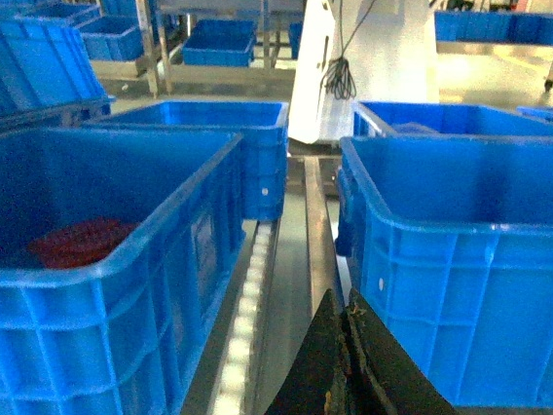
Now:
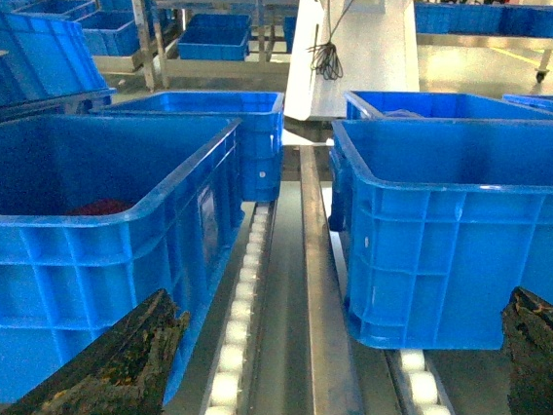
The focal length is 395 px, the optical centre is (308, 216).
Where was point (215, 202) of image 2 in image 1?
[213, 226]
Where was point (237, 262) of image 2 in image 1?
[236, 290]
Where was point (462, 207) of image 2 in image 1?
[494, 250]
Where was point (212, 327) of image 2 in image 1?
[207, 366]
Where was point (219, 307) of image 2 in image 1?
[216, 341]
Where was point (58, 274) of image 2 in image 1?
[18, 336]
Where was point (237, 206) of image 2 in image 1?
[237, 226]
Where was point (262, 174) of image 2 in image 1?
[265, 191]
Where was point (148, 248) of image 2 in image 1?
[127, 304]
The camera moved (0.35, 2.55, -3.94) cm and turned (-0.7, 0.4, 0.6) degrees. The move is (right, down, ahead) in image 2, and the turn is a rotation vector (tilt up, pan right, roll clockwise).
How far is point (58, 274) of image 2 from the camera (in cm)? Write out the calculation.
In image 1: (18, 336)
Lens distortion: small
Corrected for the turn = (18, 336) rotated by (0.7, -0.4, -0.6) degrees = (16, 334)
Disparity in y = 334 - 274 = 60 px
Pixels from centre = 334 - 216 = 118 px
Depth = (focal length × move down - pixels from centre × move ahead) / disparity = (395 × 2.55 - 118 × (-3.94)) / 60 = (1007.25 - (-464.92)) / 60 = 1472.17 / 60 = 24.5 cm
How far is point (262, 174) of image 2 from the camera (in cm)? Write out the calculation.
In image 1: (265, 191)
Lens distortion: small
Corrected for the turn = (265, 191) rotated by (0.7, -0.4, -0.6) degrees = (262, 187)
Disparity in y = 187 - 174 = 13 px
Pixels from centre = 187 - 216 = -29 px
Depth = (focal length × move down - pixels from centre × move ahead) / disparity = (395 × 2.55 - (-29) × (-3.94)) / 13 = (1007.25 - 114.26) / 13 = 892.99 / 13 = 68.7 cm
